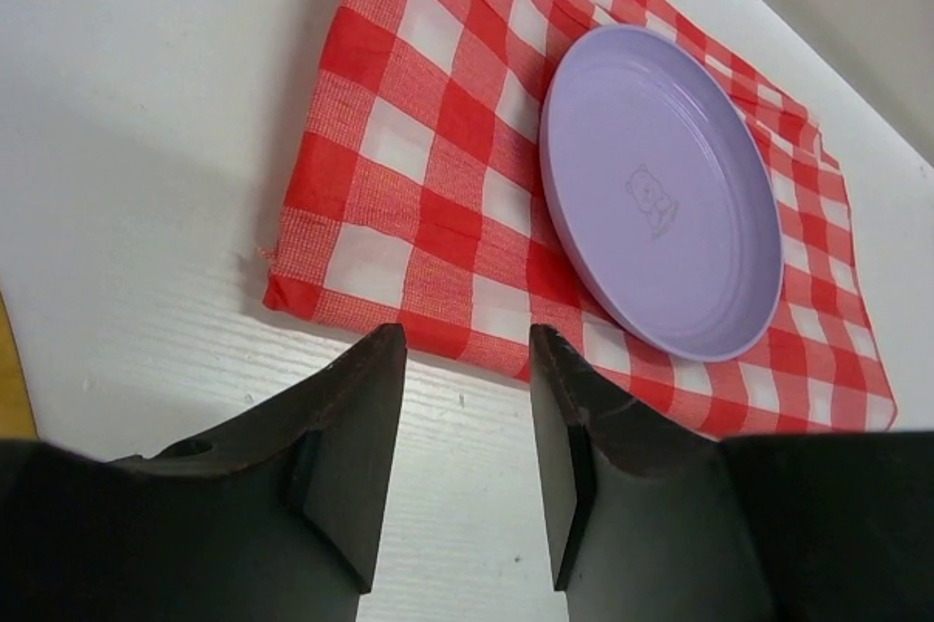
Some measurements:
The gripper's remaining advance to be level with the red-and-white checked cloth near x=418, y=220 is 89 mm.
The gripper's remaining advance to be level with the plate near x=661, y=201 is 179 mm.
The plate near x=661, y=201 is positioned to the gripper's right.
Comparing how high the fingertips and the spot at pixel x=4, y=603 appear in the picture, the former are higher.
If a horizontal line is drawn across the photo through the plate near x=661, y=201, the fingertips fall below it.
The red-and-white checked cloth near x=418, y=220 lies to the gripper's left.
